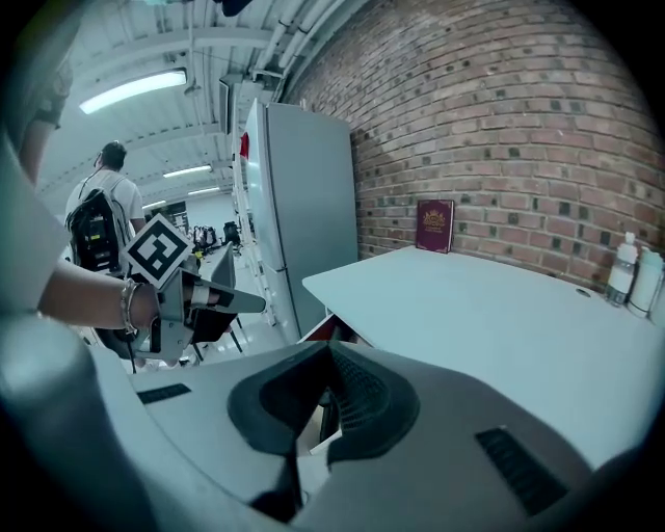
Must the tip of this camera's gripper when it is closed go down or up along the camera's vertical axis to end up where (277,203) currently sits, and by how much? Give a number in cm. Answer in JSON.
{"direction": "up", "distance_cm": 34.2}

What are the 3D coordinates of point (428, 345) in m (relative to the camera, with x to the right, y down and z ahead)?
(0.152, 0.126, 0.208)

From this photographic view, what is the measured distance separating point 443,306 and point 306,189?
0.75 metres

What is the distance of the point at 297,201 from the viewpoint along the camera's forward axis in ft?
2.41

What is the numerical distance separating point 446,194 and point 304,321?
38.91 inches

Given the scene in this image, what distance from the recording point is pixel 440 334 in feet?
0.73

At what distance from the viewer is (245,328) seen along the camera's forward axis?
1359 mm

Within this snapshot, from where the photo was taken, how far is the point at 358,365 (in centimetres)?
7.6

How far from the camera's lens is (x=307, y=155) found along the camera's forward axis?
696mm

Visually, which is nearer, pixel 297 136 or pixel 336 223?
pixel 297 136

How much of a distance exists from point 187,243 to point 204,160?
199.22 inches

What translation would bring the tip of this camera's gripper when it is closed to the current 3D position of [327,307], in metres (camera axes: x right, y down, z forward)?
(-0.001, 0.039, 0.231)

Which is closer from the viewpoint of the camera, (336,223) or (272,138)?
(272,138)

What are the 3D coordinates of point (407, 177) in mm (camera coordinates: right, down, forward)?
(374, -431, 668)

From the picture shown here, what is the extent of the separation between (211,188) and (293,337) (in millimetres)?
5462

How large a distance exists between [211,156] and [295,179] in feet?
14.18

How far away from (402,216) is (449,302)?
58.4 centimetres

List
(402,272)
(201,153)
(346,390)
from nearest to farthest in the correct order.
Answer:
(346,390) → (402,272) → (201,153)

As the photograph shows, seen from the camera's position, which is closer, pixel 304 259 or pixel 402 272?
pixel 402 272

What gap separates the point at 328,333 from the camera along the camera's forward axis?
0.52 metres

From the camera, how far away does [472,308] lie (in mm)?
264

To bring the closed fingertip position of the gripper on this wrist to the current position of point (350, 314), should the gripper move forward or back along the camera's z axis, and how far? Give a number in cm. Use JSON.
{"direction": "forward", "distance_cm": 19.5}

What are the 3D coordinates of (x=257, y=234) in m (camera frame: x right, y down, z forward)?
(-0.518, -0.215, 1.027)

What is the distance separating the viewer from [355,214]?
0.95 meters

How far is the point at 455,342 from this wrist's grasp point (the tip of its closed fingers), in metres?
0.24

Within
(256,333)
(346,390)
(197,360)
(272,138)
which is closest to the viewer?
(346,390)

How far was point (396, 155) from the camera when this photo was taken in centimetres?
67.5
